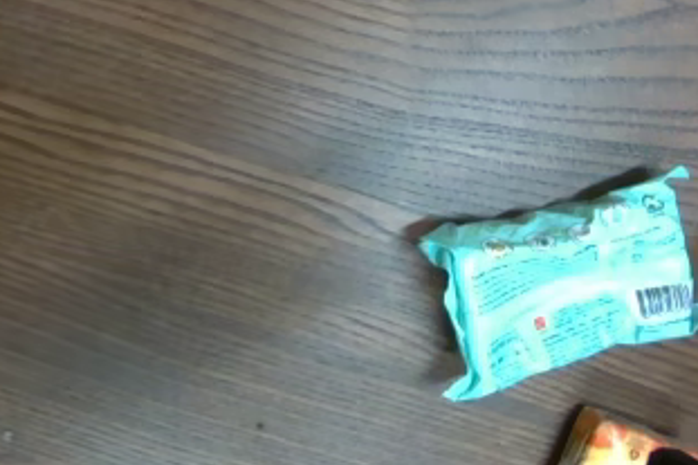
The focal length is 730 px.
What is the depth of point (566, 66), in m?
0.33
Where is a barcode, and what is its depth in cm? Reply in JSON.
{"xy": [660, 299], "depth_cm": 31.7}
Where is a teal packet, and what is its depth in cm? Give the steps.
Position in the image: (571, 277)
Edge pixels: (450, 313), (686, 256)
Apparent size = sqrt((686 - 450)^2 + (313 - 256)^2) = 243 px
Physical size: about 10.8 cm
Distance from the camera = focal length * physical size / apparent size = 730 * 10.8 / 243 = 32.4 cm
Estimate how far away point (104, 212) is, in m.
0.33
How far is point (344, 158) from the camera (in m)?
0.33
